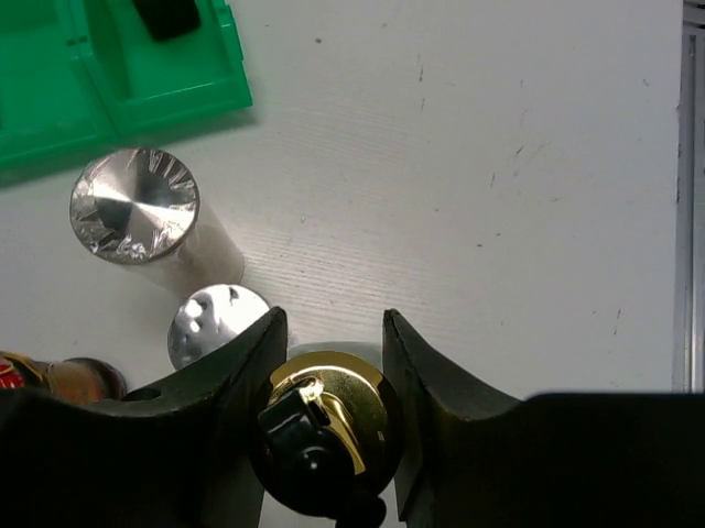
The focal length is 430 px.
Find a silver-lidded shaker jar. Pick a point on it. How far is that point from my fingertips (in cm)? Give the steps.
Where the fingertips would meet: pixel (334, 318), depth ≈ 14.9 cm
Silver-lidded shaker jar: pixel (140, 215), depth ≈ 23.2 cm
Ahead = object depth - fingertip depth = 23.2 - 14.9 = 8.3 cm
Right of the fingertips ≈ -10.8 cm
Down from the fingertips ≈ -4.7 cm
Distance = √(ahead² + right² + down²) = √(8.3² + (-10.8)² + (-4.7)²) = 14.4 cm
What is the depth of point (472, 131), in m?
0.43
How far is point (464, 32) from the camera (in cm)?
45.7
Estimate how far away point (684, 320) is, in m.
0.41
